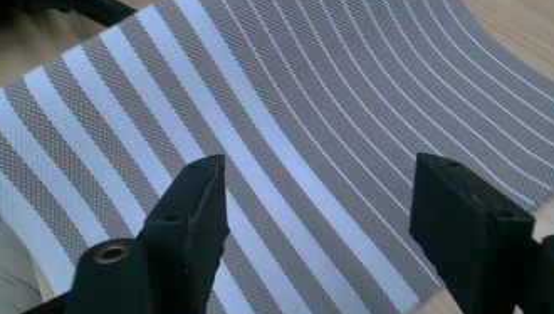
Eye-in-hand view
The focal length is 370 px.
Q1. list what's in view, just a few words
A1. striped mat, wooden surface, black gripper fingers

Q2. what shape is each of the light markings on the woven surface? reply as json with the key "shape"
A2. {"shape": "long stripe"}

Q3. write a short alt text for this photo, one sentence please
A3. a striped grey and white woven mat lies on a wooden surface between two black gripper fingers.

Q4. Tell me the distance from the viewpoint to the mat at x=294, y=96. (in centimeters) Return JSON.
A4. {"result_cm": 23.5}

Q5. depth of the spot at pixel x=237, y=140 relative to the spot at pixel x=237, y=279, how much more
(in centimeters) Return JSON.
A5. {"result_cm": 3.6}

Q6. Work out how far the spot at pixel x=93, y=160 is from the camera's viewpoint. (in centimeters) Return JSON.
A6. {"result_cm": 21.4}

